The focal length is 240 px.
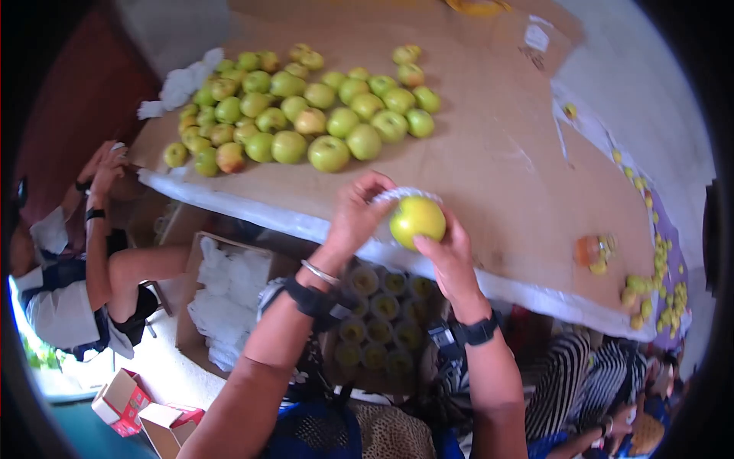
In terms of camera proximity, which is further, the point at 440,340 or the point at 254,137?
the point at 254,137

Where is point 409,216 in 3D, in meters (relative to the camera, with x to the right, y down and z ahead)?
(0.051, -0.024, 0.264)

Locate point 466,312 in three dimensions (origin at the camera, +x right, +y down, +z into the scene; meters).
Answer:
(0.129, 0.095, 0.269)

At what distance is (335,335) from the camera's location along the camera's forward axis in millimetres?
636

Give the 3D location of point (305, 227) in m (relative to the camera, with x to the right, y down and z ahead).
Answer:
(-0.102, -0.017, 0.397)

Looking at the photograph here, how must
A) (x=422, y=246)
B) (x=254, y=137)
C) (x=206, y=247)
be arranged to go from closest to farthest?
(x=422, y=246), (x=254, y=137), (x=206, y=247)

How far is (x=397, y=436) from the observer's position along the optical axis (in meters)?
0.222

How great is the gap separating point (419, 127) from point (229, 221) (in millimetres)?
740

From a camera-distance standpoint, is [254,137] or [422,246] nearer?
[422,246]

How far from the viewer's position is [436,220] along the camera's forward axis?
267 mm

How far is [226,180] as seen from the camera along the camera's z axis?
41.4cm

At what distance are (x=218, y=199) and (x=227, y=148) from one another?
10.8cm

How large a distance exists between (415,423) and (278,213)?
0.418 meters

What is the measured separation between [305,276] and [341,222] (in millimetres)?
78

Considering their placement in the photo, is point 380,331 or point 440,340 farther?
point 380,331

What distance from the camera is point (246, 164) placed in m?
0.411

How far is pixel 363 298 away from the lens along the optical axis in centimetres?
64.4

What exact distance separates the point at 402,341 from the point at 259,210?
52.3 centimetres

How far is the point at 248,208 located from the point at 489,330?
45.0cm

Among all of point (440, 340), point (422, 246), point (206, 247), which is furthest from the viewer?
point (206, 247)

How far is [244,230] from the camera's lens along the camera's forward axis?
2.362ft

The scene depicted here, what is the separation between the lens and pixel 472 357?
274 millimetres

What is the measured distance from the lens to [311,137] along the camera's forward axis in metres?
0.408
